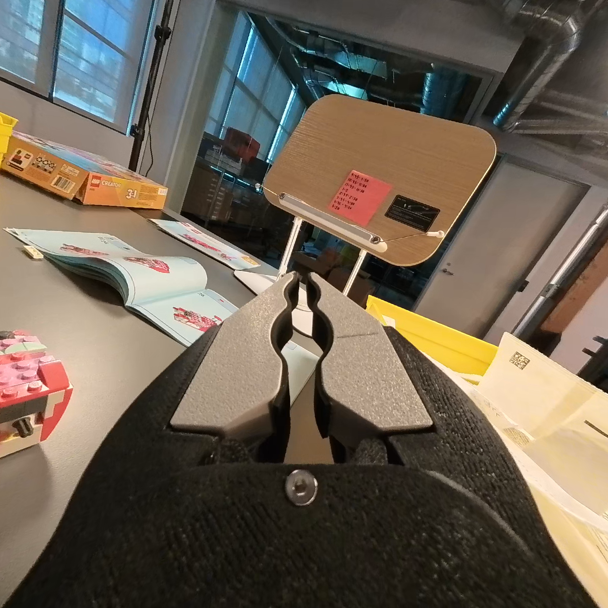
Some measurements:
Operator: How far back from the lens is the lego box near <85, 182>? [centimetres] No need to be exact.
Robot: roughly 47cm
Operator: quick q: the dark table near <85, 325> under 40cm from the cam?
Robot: yep
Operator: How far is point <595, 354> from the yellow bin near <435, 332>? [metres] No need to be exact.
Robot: roughly 0.45m
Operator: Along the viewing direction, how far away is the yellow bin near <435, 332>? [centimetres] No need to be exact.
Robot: roughly 35cm
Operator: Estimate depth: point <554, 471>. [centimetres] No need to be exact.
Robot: roughly 17cm
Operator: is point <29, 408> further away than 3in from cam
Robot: yep
